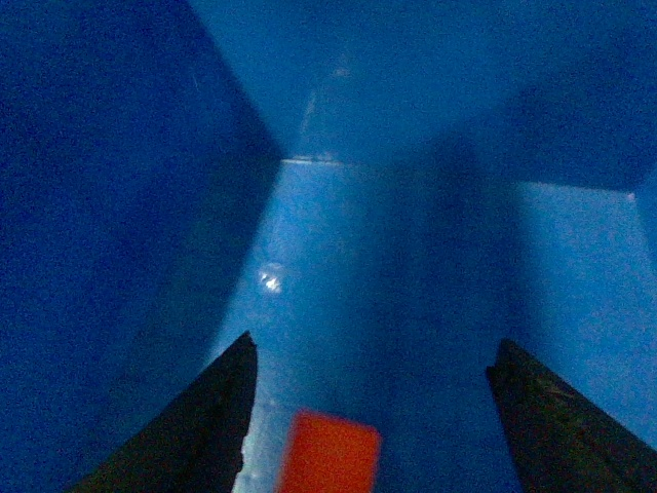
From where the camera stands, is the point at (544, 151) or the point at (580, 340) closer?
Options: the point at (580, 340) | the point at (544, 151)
the point at (580, 340)
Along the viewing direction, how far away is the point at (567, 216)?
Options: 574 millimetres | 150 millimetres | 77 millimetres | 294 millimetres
294 millimetres
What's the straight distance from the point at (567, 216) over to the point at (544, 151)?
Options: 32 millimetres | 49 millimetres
49 millimetres
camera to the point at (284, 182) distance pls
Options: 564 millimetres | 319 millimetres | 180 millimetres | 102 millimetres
319 millimetres
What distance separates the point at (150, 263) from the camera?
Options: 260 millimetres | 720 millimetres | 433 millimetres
260 millimetres
